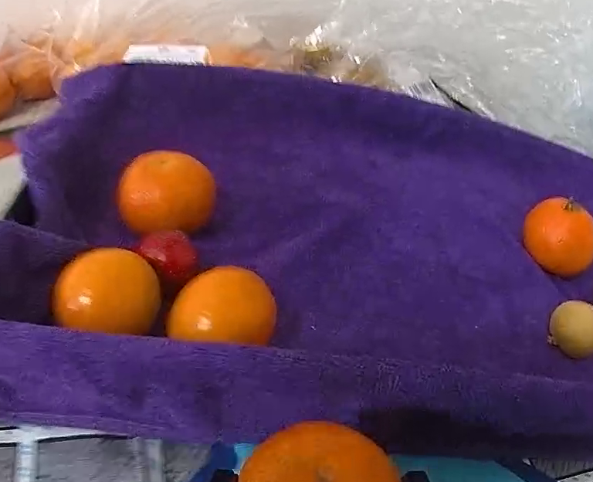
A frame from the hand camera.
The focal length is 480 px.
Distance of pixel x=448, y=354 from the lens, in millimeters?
About 169mm.
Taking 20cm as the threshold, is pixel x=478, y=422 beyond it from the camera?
Nope.
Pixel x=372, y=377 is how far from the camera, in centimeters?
About 11.9cm.
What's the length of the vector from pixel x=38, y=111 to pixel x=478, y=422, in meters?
About 0.320m.
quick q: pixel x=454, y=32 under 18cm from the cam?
Nope.
